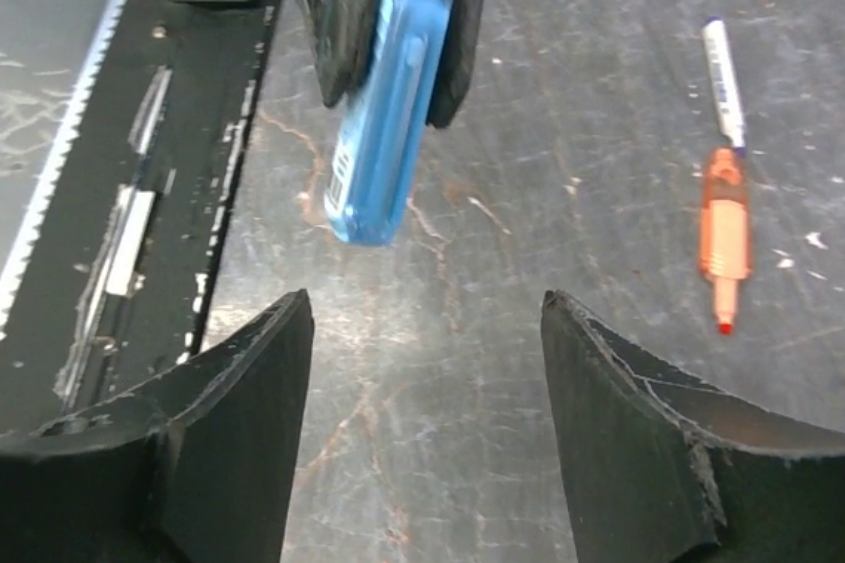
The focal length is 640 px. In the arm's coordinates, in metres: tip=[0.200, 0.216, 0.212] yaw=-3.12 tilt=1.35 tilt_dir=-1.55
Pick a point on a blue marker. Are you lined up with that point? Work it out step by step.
Blue marker: at (383, 126)
Spot straight below the gripper: (442, 440)
Offset right in the picture ≈ -0.006 m
Offset up in the picture ≈ 0.017 m
Picture right, in the arm's axes = (cos(yaw), sin(yaw)) = (cos(-3.12), sin(-3.12)) = (-1.000, -0.022)
Picture up, in the arm's axes = (-sin(yaw), cos(yaw)) = (0.022, -1.000)
Move = offset right × picture right + offset up × picture up = -0.006 × (-1.000, -0.022) + 0.017 × (0.022, -1.000) = (0.006, -0.017) m
New position = tip + move = (0.200, 0.216) + (0.006, -0.017) = (0.206, 0.199) m
Length of the move = √(0.006² + (-0.017)²) = 0.018 m
Lined up (within 0.02 m)? 0.018 < 0.02, so yes
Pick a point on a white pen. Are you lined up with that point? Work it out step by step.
White pen: at (713, 30)
Spot straight below the gripper: (442, 440)
Offset right in the picture ≈ 0.189 m
Offset up in the picture ≈ 0.267 m
Picture right, in the arm's axes = (cos(yaw), sin(yaw)) = (cos(-3.12), sin(-3.12)) = (-1.000, -0.022)
Picture up, in the arm's axes = (-sin(yaw), cos(yaw)) = (0.022, -1.000)
Move = offset right × picture right + offset up × picture up = 0.189 × (-1.000, -0.022) + 0.267 × (0.022, -1.000) = (-0.183, -0.271) m
New position = tip + move = (0.200, 0.216) + (-0.183, -0.271) = (0.017, -0.055) m
Length of the move = √((-0.183)² + (-0.271)²) = 0.327 m
Lined up (within 0.02 m)? 0.327 ≥ 0.02, so no
